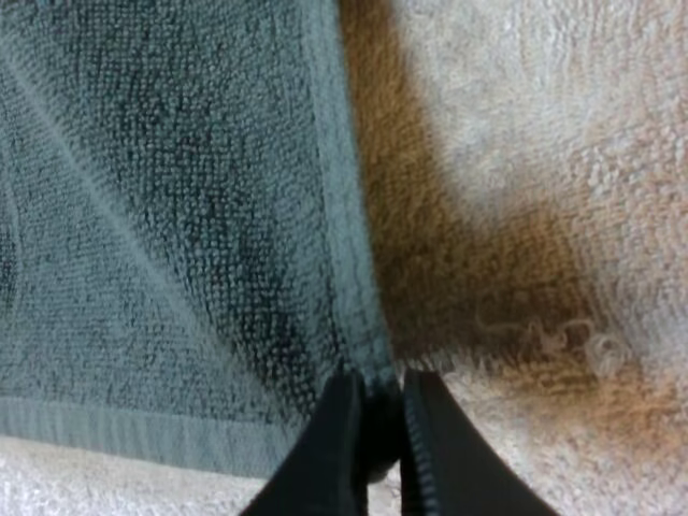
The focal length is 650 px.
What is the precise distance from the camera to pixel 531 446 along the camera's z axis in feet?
0.53

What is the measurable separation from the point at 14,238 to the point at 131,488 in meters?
0.09

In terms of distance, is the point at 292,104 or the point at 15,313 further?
the point at 15,313

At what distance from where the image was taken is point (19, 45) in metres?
0.17

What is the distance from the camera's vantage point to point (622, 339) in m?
0.15

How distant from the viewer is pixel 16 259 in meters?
0.19

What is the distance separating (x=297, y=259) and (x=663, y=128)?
8.5cm

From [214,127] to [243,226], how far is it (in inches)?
0.97

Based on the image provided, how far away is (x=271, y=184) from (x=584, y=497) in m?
0.10

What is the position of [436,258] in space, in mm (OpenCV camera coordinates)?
(22, -2, 166)

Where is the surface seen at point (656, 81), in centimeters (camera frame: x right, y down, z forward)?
(6.6, -4.1, 14.3)

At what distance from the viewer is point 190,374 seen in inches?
6.29

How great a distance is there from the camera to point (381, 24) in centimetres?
16.4

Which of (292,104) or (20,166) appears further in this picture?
(20,166)

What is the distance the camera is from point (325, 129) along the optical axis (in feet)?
0.46

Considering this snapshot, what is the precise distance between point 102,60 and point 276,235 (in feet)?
0.21

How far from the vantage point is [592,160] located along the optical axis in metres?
0.15

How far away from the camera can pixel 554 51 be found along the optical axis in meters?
0.15

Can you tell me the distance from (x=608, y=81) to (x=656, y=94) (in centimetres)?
1.0

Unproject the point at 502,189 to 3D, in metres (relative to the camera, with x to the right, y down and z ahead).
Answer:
(0.036, -0.019, 0.158)
